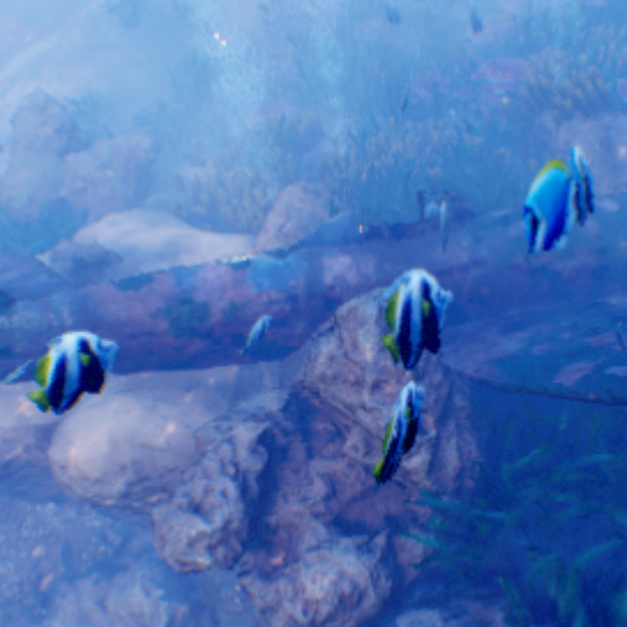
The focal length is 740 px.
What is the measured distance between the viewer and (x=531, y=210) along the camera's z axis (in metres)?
3.11

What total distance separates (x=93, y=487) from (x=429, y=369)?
4.22 m

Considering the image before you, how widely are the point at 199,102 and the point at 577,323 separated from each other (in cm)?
1411

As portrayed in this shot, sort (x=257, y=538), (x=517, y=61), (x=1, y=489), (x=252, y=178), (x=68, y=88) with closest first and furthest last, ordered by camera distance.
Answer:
(x=257, y=538) → (x=1, y=489) → (x=252, y=178) → (x=517, y=61) → (x=68, y=88)

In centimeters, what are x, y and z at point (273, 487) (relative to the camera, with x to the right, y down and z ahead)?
(-42, 189, 775)

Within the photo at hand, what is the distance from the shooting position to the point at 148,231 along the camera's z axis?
13.1 meters

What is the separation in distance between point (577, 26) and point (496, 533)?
1201cm

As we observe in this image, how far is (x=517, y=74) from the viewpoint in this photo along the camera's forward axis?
49.3 feet

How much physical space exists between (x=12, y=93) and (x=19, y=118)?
6356mm

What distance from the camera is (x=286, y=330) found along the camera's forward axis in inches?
360

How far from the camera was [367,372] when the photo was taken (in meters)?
6.98

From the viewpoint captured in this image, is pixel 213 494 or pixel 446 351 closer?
pixel 213 494

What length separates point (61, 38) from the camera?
74.4 feet

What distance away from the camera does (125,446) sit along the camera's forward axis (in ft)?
27.9

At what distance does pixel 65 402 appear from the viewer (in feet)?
12.7

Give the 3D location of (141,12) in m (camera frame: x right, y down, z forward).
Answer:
(-4.90, -8.56, 22.95)

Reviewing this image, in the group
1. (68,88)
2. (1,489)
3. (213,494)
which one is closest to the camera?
(213,494)

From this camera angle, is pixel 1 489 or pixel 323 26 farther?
pixel 323 26

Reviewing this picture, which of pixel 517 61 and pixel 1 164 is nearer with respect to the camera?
pixel 517 61

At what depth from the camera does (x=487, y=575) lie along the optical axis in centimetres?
737

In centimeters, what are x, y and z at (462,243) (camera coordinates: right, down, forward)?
(193, -85, 954)

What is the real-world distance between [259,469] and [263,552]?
0.94m

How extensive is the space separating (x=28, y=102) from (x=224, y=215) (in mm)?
5195
